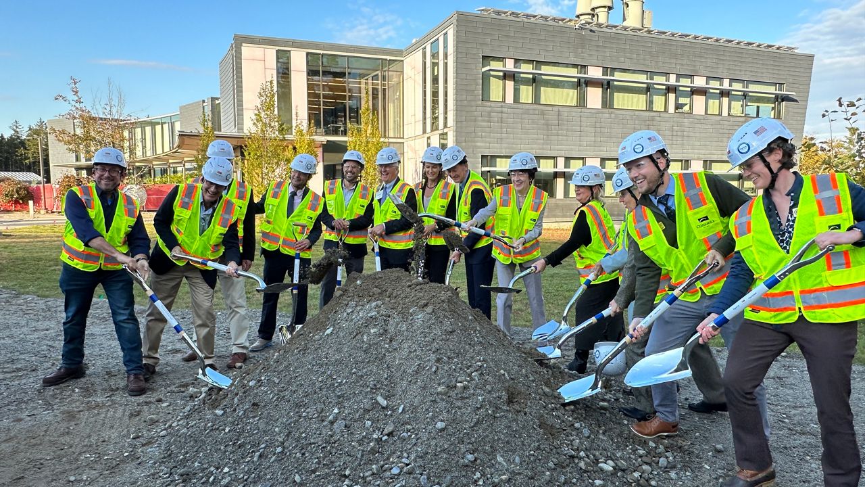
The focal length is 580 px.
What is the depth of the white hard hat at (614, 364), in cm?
395.3
